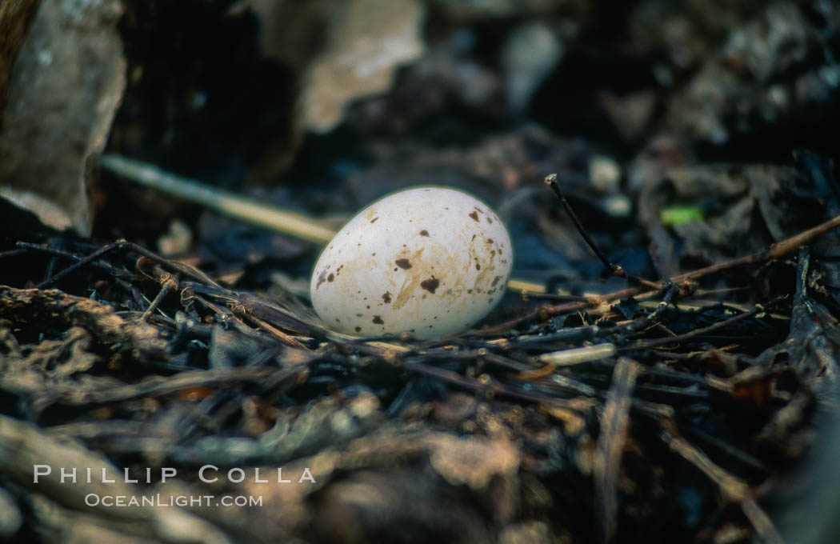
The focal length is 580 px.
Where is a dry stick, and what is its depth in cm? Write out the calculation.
Position in the image: (240, 205)
Opposite edges: (99, 162), (542, 292)
Apparent span = √((542 - 99)² + (292 - 162)²) = 462 px
True span ≈ 12.8 cm
Distance = focal length × true span / apparent span = 580 × 12.8 / 462 = 16.1 cm
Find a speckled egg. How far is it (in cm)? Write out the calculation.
Position in the image: (414, 266)
Opposite edges: (312, 294), (508, 238)
Apparent span = √((508 - 312)² + (294 - 238)²) = 204 px
True span ≈ 4.1 cm
Distance = focal length × true span / apparent span = 580 × 4.1 / 204 = 11.7 cm
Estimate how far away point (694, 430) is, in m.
0.086
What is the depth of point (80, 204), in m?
0.145
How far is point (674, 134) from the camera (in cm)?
18.4
